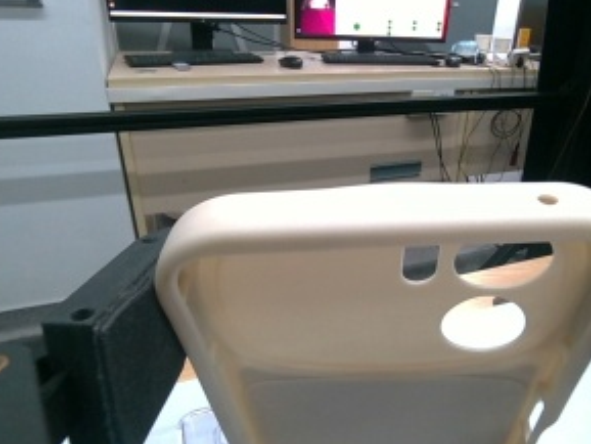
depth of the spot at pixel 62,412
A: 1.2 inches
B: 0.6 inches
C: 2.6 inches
C
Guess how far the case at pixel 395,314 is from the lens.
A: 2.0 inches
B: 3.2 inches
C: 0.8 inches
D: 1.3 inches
B
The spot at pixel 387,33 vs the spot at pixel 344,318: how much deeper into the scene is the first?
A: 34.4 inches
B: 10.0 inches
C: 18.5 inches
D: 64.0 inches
D
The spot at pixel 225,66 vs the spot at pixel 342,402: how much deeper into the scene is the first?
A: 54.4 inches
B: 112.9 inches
A
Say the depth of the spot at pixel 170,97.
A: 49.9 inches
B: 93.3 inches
A
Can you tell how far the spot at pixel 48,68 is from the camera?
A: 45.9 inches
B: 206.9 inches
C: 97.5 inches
A
